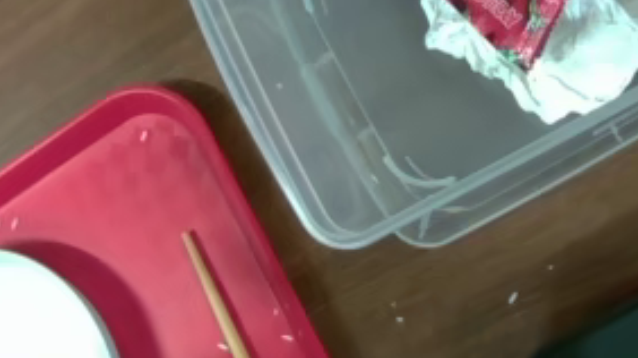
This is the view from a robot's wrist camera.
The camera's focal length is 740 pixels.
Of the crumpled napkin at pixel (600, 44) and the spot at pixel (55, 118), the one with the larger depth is the spot at pixel (55, 118).
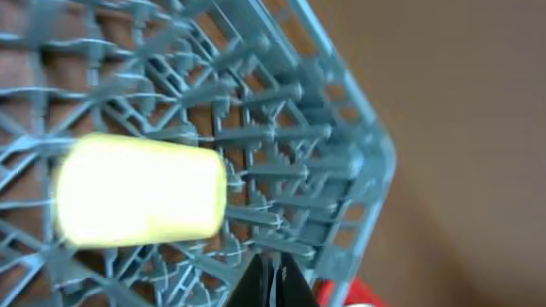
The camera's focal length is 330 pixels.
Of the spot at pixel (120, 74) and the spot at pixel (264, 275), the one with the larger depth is the spot at pixel (120, 74).
